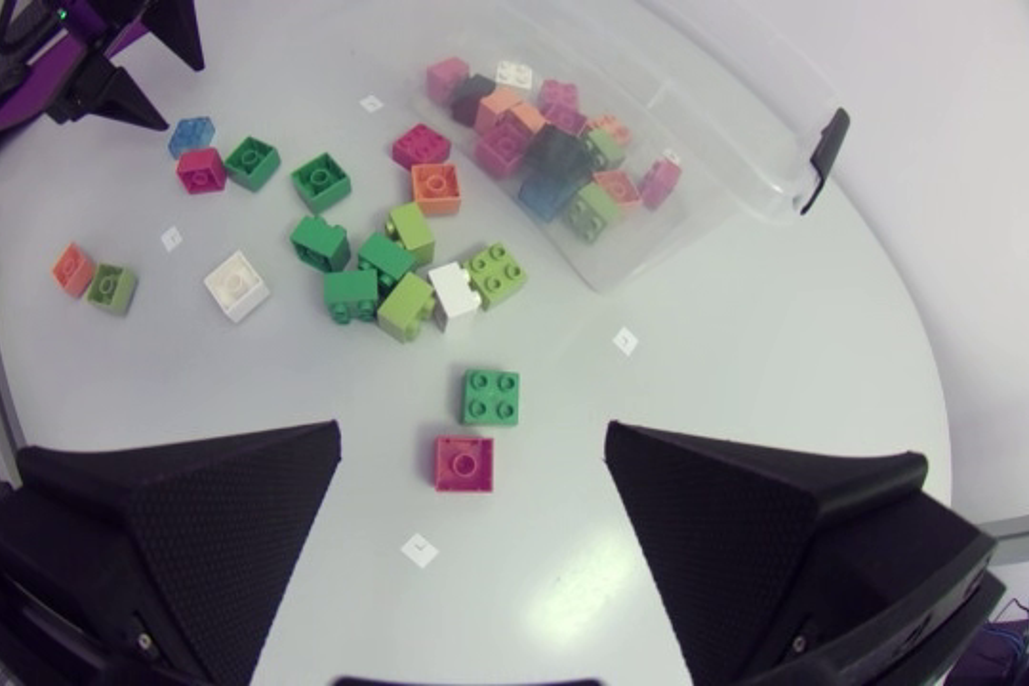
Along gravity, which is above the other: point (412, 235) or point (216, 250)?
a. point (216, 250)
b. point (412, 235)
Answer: b
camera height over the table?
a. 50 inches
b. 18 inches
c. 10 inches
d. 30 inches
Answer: c
